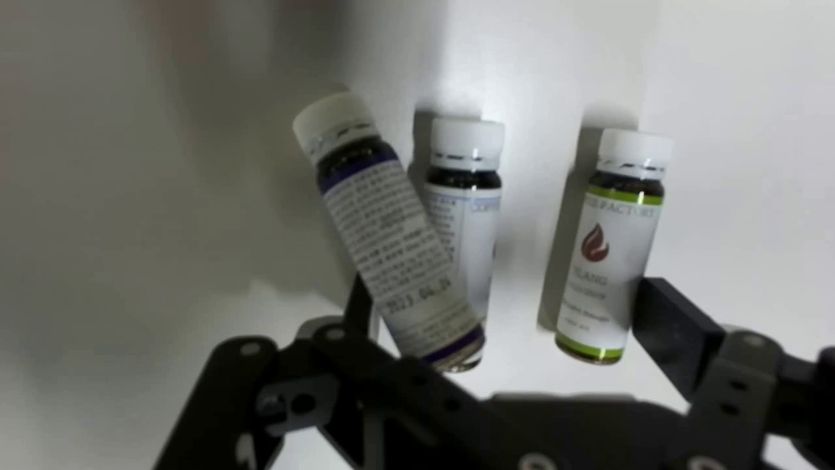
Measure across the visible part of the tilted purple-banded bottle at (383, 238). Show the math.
Physical size: about 2.4 cm
Endpoints: (350, 255), (428, 218)
Size in pixels = sqrt((428 - 350)^2 + (255 - 218)^2) = 86 px
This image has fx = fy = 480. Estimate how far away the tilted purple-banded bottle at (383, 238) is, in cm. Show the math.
Depth = focal length * physical size / size in pixels = 480 * 2.4 / 86 = 13.4 cm
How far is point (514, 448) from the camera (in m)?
0.072
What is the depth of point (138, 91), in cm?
13.8
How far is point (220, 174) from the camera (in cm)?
14.9
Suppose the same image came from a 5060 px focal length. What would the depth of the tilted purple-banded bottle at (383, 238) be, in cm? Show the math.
Depth = focal length * physical size / size in pixels = 5060 * 2.4 / 86 = 141.2 cm
